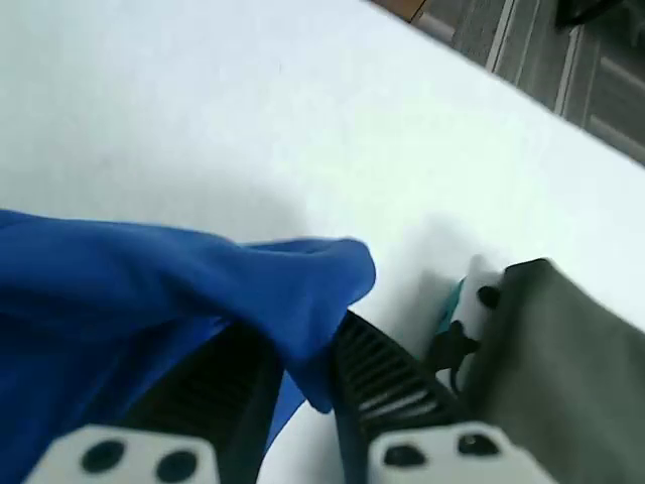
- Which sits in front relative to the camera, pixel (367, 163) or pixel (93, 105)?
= pixel (93, 105)
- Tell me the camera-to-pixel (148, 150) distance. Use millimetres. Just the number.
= 195
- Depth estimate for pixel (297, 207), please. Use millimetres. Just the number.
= 208
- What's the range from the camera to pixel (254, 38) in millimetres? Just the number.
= 221
